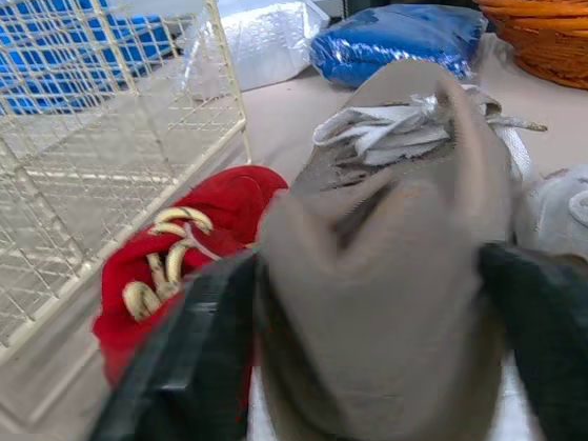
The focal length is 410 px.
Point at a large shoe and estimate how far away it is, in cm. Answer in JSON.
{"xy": [382, 336], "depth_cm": 8.2}
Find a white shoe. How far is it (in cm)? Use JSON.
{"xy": [581, 212], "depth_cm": 14.6}
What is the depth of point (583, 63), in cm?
30.8
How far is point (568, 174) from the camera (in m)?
0.178
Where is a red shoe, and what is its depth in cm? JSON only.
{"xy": [211, 224], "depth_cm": 18.9}
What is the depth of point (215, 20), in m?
0.235
